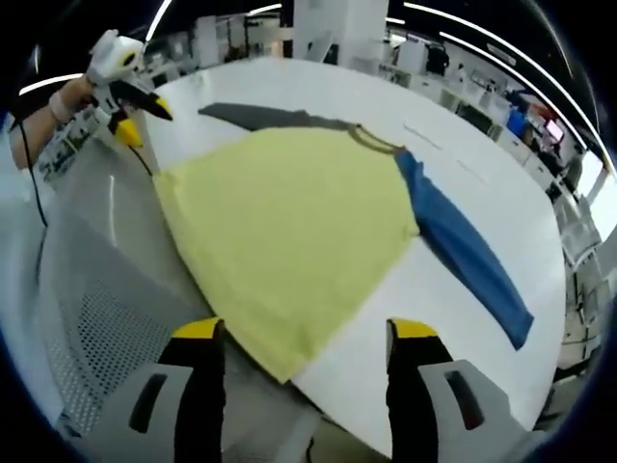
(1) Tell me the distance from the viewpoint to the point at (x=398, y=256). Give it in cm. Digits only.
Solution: 23.6
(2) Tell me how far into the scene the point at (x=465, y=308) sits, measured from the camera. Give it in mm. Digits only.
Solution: 193
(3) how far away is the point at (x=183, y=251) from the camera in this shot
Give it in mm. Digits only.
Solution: 226
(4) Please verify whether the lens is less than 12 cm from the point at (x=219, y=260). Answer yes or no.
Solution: no
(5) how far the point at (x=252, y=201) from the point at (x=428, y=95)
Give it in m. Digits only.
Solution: 2.423
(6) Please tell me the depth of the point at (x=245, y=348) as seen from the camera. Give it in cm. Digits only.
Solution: 16.8
